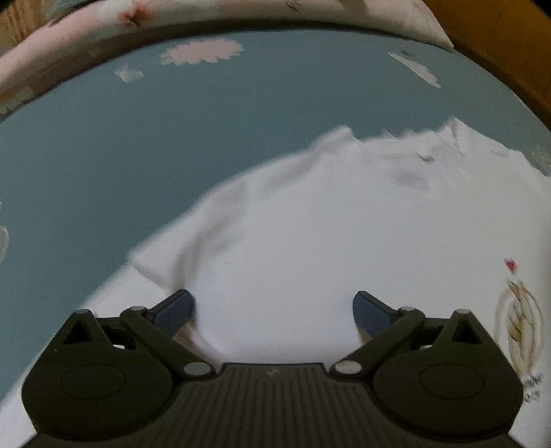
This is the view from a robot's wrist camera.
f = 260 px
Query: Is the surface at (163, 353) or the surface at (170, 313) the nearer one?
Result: The nearer one is the surface at (163, 353).
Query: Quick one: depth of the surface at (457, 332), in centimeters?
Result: 7 centimetres, roughly.
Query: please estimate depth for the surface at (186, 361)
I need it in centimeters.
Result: Depth: 7 centimetres.
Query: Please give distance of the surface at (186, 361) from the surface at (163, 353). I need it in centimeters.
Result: About 1 centimetre, straight-line.
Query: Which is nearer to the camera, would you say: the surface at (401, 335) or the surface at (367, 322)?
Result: The surface at (401, 335) is in front.
